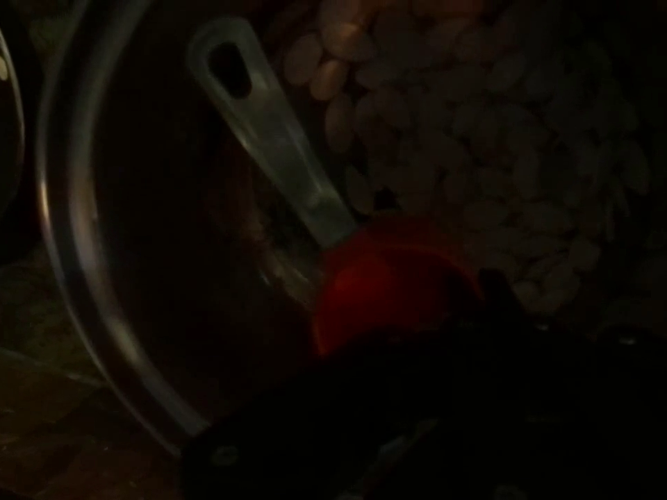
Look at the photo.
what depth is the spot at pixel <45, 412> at 0.36 m
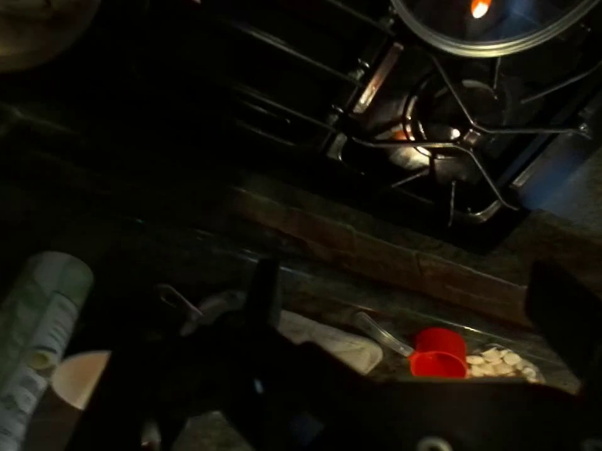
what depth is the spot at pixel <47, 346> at 0.33 m
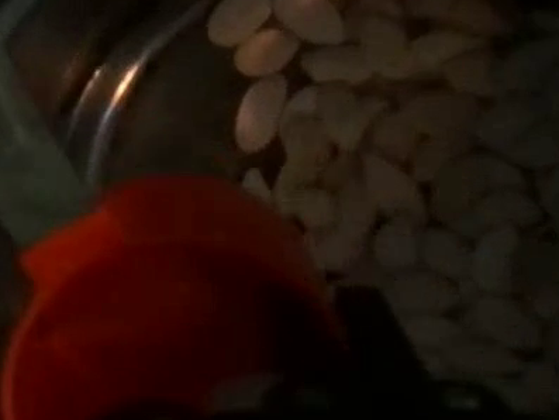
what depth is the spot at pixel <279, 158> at 0.29 m
